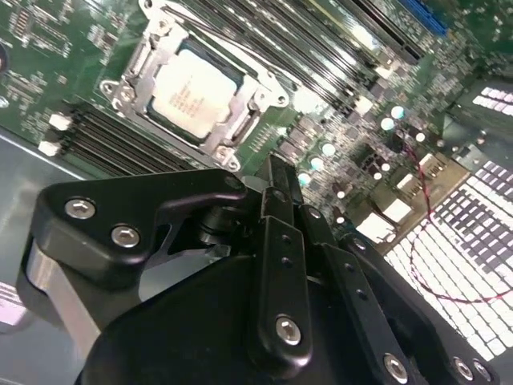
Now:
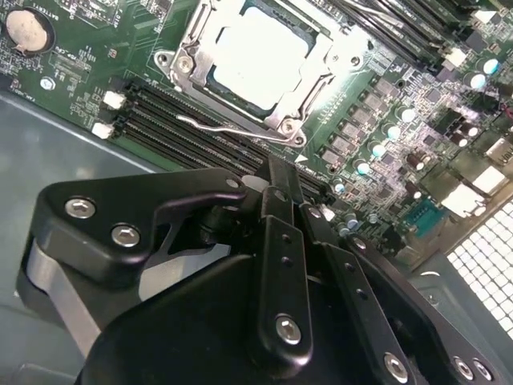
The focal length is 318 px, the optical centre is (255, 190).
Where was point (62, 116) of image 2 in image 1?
[14, 132]
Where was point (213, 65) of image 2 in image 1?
[152, 96]
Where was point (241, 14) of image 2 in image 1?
[176, 54]
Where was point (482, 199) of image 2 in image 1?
[393, 227]
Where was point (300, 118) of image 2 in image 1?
[233, 146]
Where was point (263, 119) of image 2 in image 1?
[198, 146]
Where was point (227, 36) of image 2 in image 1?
[164, 72]
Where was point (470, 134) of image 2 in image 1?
[383, 169]
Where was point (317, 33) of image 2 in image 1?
[244, 74]
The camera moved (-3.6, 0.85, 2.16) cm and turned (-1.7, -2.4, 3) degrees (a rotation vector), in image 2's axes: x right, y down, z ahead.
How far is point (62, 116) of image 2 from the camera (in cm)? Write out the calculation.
Match in image 1: (14, 132)
Lens distortion: small
Corrected for the turn = (14, 132) rotated by (1.7, 2.4, -3) degrees = (30, 136)
Shift in x = 30 - 62 = -32 px
Pixels from centre = 30 - 255 = -225 px
Depth = (focal length * move right - pixels from centre * move ahead) / shift = (318 * (-3.6) - (-225) * 2.16) / (-32) = (-1144.8 - (-486)) / (-32) = -658.8 / (-32) = 20.6 cm
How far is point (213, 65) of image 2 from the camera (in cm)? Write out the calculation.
Match in image 1: (152, 96)
Lens distortion: small
Corrected for the turn = (152, 96) rotated by (1.7, 2.4, -3) degrees = (161, 92)
Shift in x = 161 - 213 = -52 px
Pixels from centre = 161 - 255 = -94 px
Depth = (focal length * move right - pixels from centre * move ahead) / shift = (318 * (-3.6) - (-94) * 2.16) / (-52) = (-1144.8 - (-203.04)) / (-52) = -941.76 / (-52) = 18.1 cm
